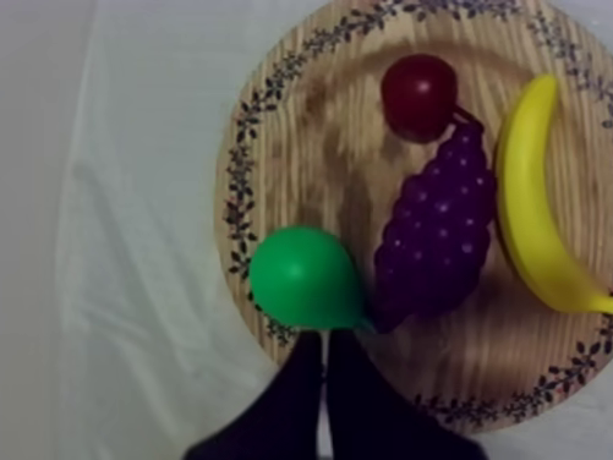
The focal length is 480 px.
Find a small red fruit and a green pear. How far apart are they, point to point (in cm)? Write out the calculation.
Small red fruit: pixel (419, 97), depth ~ 27.2 cm
Green pear: pixel (306, 278), depth ~ 29.4 cm
Offset across the image ~ 12.9 cm
Depth offset = 29.4 - 27.2 = 2.2 cm
Total distance = sqrt(offset across the image**2 + depth offset**2) = sqrt(12.9**2 + 2.2**2) = 13.1 cm
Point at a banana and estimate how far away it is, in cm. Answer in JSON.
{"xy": [545, 197], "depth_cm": 25.8}
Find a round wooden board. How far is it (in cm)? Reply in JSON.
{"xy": [306, 147], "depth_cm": 34.7}
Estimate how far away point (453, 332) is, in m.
0.32
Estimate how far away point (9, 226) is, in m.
0.40
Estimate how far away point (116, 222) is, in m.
0.43
